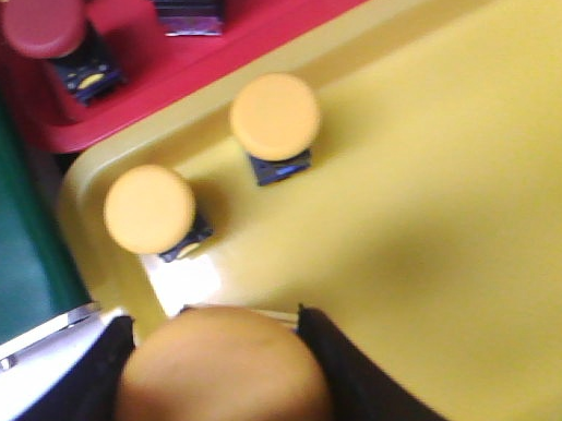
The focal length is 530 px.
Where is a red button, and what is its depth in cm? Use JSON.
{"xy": [45, 24], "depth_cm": 23.9}
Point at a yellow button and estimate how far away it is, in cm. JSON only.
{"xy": [275, 111], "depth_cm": 22.4}
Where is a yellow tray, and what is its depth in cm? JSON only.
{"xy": [420, 230], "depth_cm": 28.5}
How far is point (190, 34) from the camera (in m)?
0.31
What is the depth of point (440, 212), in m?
0.28
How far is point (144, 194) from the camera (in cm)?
22.4
